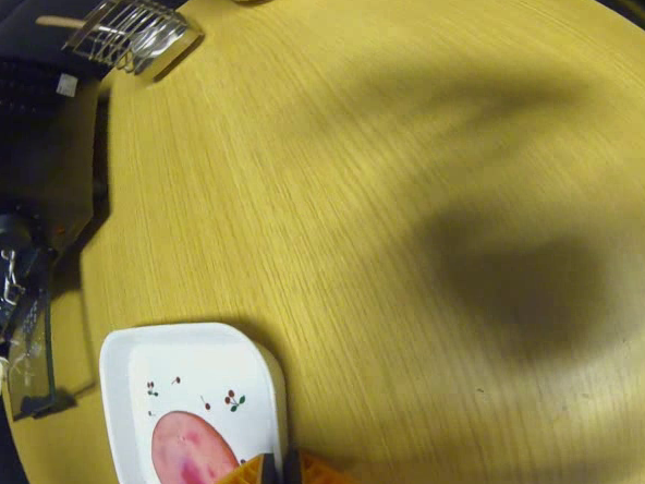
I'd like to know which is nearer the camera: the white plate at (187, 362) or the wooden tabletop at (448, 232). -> The wooden tabletop.
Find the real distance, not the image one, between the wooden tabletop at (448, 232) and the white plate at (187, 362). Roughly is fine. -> Around 153 millimetres.
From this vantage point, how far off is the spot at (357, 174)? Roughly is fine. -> Around 156 millimetres.
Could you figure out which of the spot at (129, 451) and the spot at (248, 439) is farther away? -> The spot at (129, 451).
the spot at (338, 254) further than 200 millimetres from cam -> No.
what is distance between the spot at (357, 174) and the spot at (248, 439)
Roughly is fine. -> Around 152 millimetres.
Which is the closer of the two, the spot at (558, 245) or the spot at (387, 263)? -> The spot at (558, 245).
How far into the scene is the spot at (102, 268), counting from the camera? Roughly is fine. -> Around 240 millimetres.
